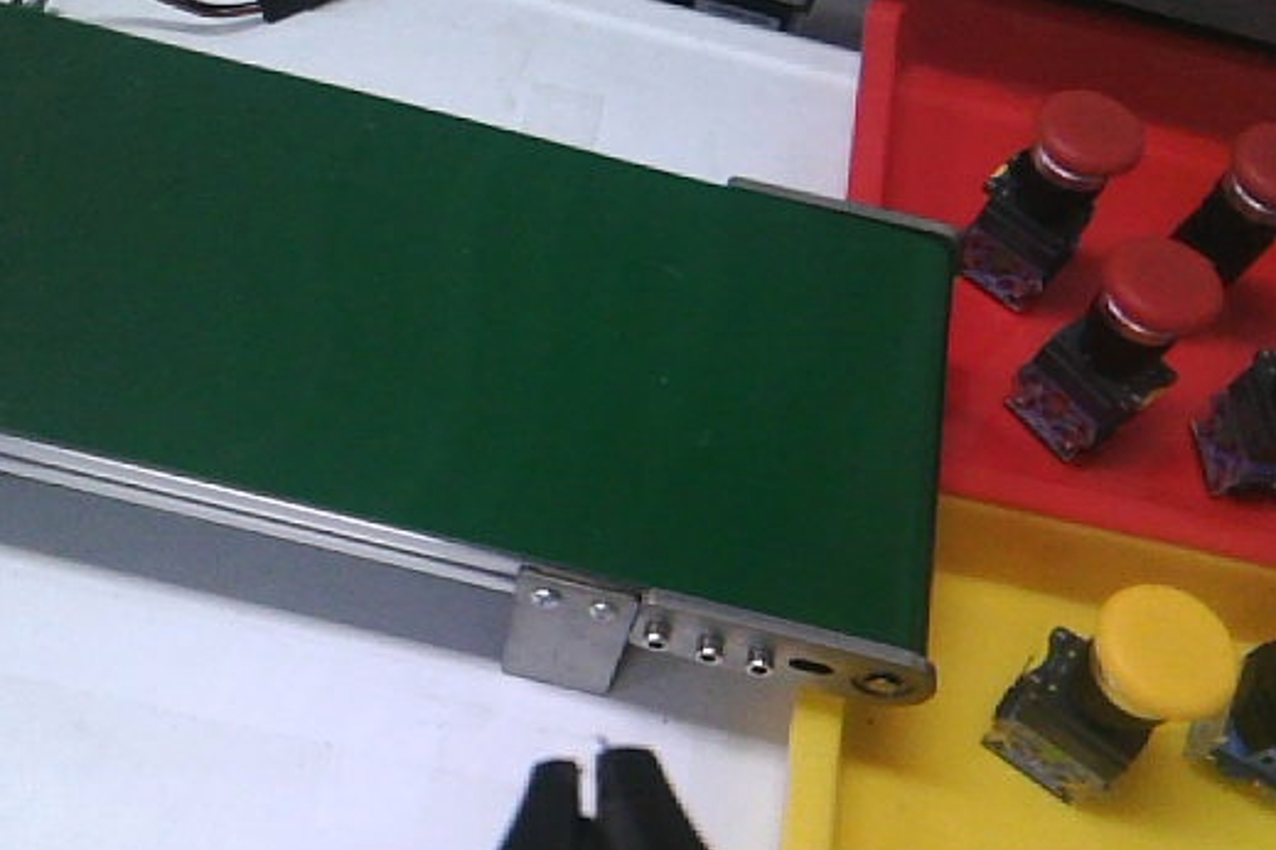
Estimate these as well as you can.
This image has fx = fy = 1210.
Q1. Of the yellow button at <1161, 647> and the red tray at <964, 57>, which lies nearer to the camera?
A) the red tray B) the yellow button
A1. B

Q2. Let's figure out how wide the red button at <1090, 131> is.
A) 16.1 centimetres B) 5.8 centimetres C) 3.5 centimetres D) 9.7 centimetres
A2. C

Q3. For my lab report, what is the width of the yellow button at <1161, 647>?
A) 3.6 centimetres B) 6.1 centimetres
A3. A

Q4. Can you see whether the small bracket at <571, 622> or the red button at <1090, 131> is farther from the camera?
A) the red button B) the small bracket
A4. A

